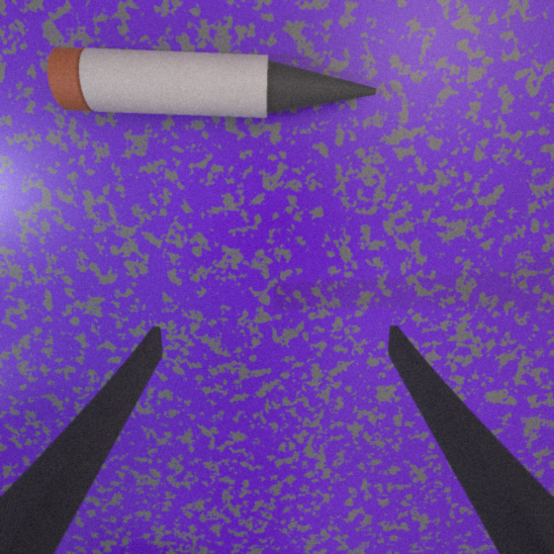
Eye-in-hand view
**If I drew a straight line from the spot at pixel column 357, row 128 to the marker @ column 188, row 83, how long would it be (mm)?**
58

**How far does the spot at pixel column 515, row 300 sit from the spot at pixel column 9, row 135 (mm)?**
196

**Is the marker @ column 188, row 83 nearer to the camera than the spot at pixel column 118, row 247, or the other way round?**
marker @ column 188, row 83

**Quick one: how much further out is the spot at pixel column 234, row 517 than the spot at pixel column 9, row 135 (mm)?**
51

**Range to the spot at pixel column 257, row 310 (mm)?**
165

